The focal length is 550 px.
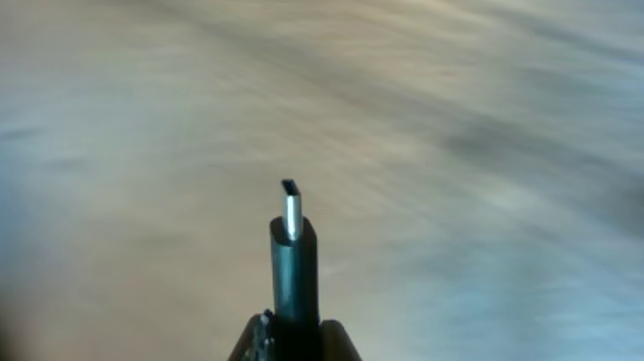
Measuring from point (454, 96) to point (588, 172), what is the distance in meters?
0.03

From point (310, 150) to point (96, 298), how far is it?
17.9 cm

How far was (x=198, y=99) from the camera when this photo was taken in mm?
187

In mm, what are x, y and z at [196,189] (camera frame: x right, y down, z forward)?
(-45, 3, 201)

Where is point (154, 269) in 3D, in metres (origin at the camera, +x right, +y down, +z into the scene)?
(-0.071, 0.038, 0.235)

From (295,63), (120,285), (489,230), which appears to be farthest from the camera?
(120,285)

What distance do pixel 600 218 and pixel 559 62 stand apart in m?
0.03

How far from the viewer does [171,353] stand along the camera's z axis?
0.795 ft

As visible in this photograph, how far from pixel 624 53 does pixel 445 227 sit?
0.06 meters

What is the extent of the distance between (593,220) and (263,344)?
72 mm

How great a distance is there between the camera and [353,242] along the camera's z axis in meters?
0.16

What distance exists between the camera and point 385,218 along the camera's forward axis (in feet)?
0.48

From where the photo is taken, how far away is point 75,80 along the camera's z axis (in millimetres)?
244

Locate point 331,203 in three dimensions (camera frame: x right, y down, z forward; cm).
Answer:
(0.3, 0.6, 15.9)

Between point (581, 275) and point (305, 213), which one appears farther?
point (305, 213)

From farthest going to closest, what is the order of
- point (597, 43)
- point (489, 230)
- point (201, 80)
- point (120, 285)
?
1. point (120, 285)
2. point (201, 80)
3. point (489, 230)
4. point (597, 43)

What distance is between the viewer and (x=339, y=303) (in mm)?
166

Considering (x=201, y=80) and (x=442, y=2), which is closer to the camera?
(x=442, y=2)

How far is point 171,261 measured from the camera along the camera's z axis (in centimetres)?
22.4

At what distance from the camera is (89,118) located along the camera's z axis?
243 millimetres

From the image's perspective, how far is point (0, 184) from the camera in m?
0.34

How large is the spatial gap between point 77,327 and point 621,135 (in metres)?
0.29

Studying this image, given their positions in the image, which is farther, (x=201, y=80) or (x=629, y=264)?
(x=201, y=80)
